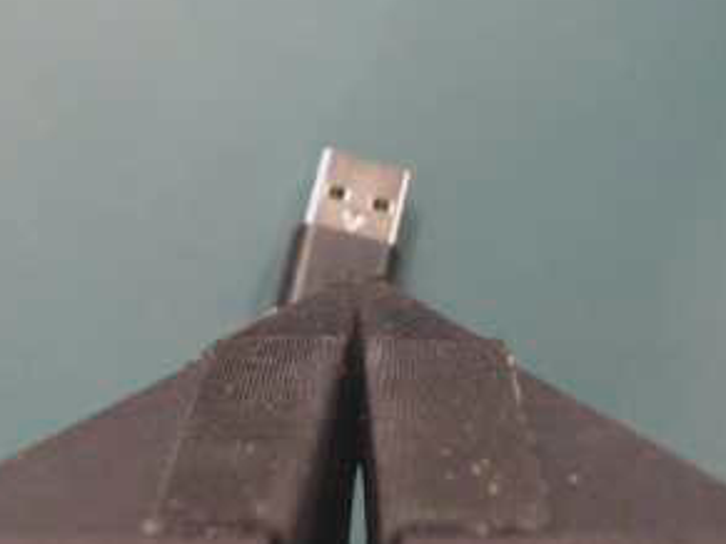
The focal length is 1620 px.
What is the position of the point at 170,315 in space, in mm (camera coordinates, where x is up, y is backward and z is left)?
(-6, -223, 26)

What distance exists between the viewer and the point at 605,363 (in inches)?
8.89

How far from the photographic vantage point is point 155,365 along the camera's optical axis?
8.61 inches

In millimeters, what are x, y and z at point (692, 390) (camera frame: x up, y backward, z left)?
(-16, -224, -46)

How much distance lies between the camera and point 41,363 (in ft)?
0.713

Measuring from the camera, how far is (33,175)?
23.5cm

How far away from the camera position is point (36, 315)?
0.727ft

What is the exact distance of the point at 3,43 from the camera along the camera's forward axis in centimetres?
24.9

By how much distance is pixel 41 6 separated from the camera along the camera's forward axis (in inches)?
10.01

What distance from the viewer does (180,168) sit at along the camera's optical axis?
23.8cm

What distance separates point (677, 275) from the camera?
235 millimetres
